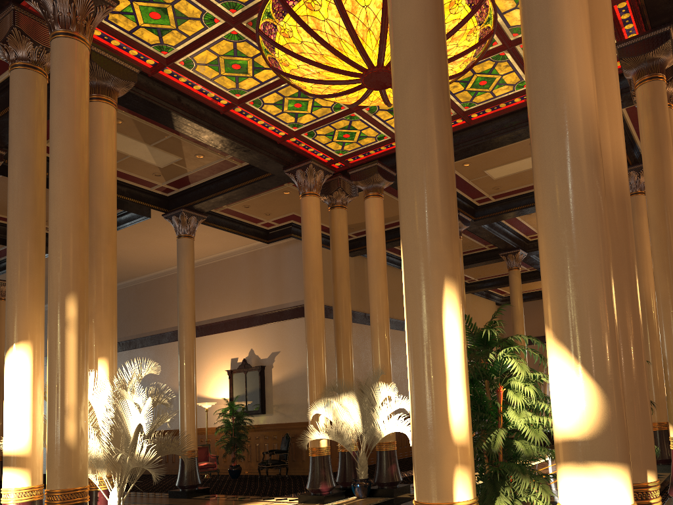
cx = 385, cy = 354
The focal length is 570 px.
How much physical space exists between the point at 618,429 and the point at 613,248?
1308 mm

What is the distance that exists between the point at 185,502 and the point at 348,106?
7508 mm

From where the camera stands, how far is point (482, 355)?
366 centimetres

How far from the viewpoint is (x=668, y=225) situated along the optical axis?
6927 mm

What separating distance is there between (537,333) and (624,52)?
732 inches

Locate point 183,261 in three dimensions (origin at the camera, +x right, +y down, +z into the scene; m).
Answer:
(-4.14, -1.93, 11.89)

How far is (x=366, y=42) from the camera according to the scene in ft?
21.6

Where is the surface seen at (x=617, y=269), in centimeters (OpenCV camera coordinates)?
(143, -51, 348)

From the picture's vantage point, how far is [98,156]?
22.1ft

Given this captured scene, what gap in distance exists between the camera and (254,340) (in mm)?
15630

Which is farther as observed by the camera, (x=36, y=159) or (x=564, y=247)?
(x=36, y=159)

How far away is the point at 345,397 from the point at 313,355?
0.92 meters

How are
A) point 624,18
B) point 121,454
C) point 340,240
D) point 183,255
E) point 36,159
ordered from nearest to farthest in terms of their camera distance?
point 121,454 → point 36,159 → point 624,18 → point 340,240 → point 183,255

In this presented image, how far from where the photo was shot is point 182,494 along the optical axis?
37.0ft

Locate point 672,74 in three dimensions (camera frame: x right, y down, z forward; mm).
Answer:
(3842, -3740, 7643)

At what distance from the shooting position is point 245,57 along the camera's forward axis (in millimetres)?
7506

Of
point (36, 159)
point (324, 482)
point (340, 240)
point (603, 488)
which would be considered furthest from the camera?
point (340, 240)

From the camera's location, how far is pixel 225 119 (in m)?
8.91

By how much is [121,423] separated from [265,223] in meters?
8.84

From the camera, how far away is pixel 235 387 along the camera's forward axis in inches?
623

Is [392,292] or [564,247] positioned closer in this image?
[564,247]

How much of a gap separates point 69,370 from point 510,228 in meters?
12.5

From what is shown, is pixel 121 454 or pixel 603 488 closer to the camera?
pixel 603 488
